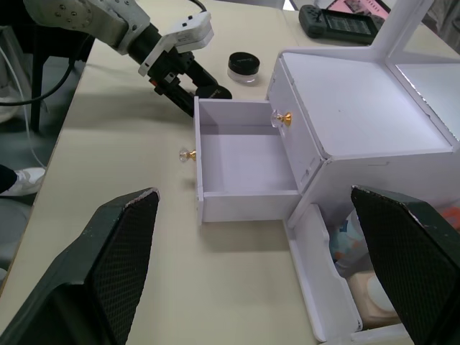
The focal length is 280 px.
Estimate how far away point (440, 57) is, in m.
0.342
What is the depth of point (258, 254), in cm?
28.3
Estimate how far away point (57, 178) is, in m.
0.302
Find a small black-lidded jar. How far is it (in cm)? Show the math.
Position in the image: (243, 64)
Edges: (228, 65), (258, 70)
Apparent size = √((258 - 228)² + (70 - 65)²) = 30 px
Real size ≈ 4.9 cm
Depth = focal length × real size / apparent size = 280 × 4.9 / 30 = 45.7 cm
